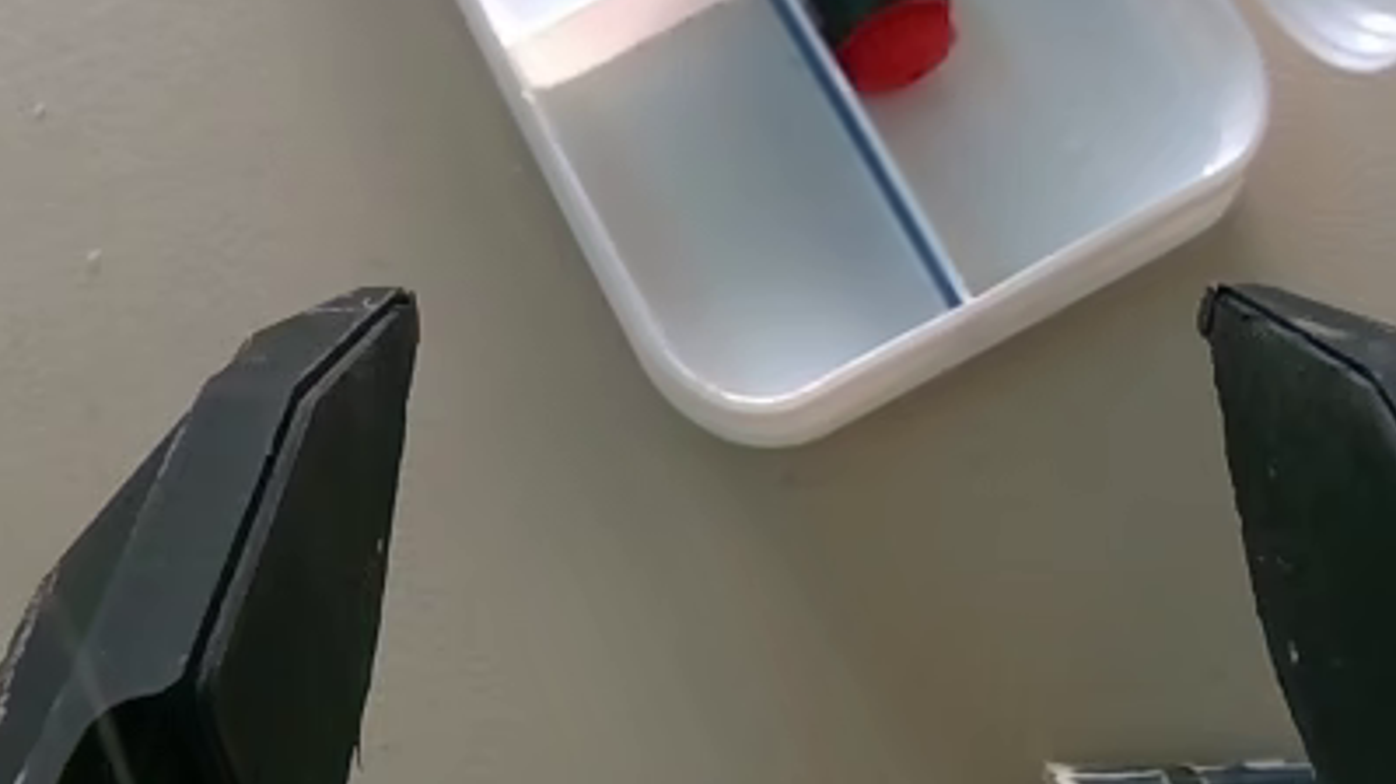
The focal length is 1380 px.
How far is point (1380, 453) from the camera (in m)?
0.094
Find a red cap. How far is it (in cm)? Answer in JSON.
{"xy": [900, 47], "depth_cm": 18.1}
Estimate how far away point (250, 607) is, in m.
0.081
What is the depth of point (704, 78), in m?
0.193
